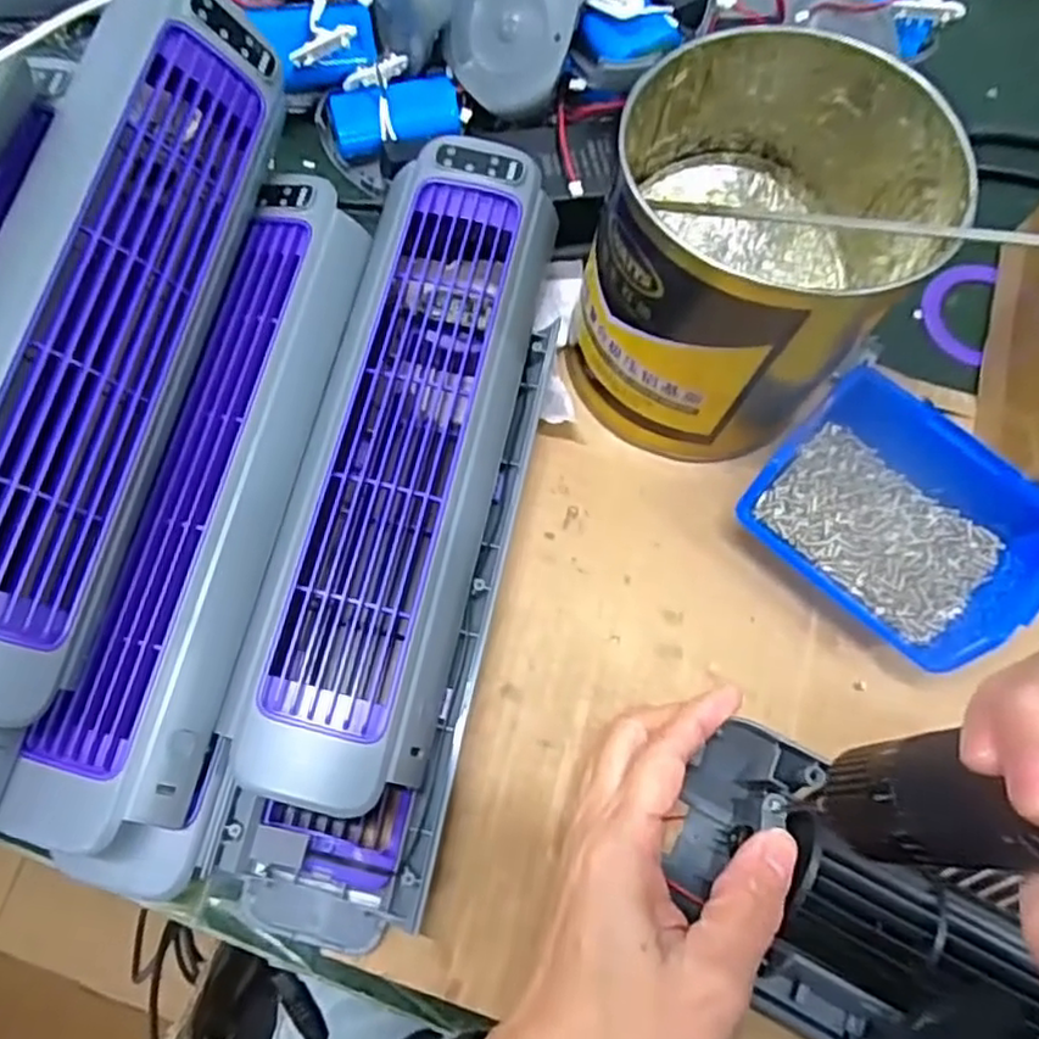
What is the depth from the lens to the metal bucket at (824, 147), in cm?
32.9
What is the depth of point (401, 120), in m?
0.400
